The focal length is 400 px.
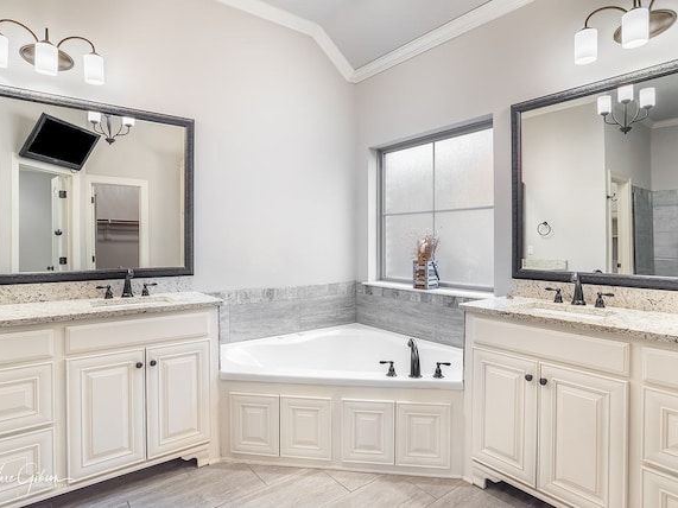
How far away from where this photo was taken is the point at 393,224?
3506mm

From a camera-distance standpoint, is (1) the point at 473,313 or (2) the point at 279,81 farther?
(2) the point at 279,81

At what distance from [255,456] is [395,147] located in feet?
8.25

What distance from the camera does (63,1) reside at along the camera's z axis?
228 cm

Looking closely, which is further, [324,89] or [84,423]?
[324,89]

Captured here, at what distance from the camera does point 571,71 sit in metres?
2.23

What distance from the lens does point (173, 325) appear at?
2132 millimetres

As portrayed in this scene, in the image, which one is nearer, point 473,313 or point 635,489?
point 635,489

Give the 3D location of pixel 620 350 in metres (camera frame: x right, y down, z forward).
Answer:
(1.10, 0.38, 1.58)

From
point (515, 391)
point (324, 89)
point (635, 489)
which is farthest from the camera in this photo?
point (324, 89)

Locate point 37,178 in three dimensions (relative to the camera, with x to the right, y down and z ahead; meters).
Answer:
(-1.65, -0.41, 2.20)

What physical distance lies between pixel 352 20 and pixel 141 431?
303 cm

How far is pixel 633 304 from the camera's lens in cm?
201

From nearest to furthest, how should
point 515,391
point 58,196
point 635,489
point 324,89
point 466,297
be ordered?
1. point 635,489
2. point 515,391
3. point 58,196
4. point 466,297
5. point 324,89

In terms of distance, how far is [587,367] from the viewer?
5.48 ft

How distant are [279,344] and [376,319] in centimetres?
86

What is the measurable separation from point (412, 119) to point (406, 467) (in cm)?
237

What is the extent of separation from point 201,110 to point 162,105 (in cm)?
25

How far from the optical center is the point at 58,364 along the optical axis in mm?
1837

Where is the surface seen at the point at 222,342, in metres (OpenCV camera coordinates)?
(-0.81, 0.62, 2.81)

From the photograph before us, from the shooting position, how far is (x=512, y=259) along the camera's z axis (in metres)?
2.50

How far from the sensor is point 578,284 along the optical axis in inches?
83.7

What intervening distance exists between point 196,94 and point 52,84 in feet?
2.67
